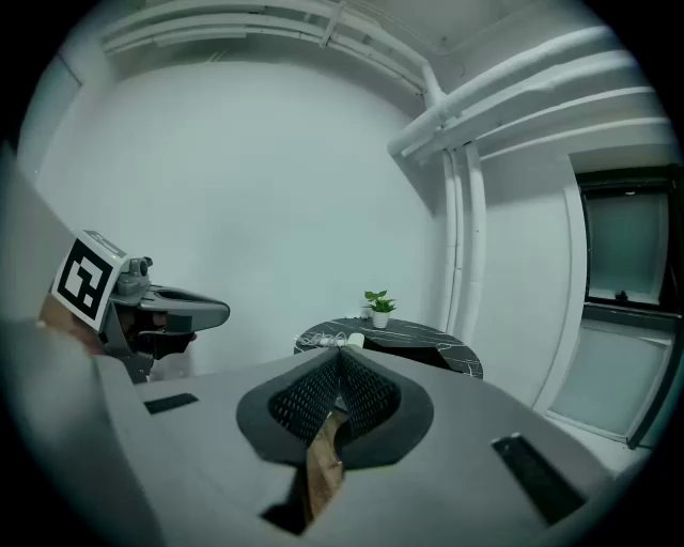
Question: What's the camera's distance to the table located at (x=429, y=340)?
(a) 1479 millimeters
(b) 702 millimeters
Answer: b

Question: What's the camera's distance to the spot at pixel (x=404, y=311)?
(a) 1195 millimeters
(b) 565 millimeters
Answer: a

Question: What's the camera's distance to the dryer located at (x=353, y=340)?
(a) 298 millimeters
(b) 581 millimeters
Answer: b

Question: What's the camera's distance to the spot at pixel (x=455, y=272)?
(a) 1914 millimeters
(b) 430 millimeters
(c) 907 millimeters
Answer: c

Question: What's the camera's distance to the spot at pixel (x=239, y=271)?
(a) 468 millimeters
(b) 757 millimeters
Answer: b

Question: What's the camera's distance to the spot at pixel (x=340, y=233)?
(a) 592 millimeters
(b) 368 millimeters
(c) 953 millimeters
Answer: c

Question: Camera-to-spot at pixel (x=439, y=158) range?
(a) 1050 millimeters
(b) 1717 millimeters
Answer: a

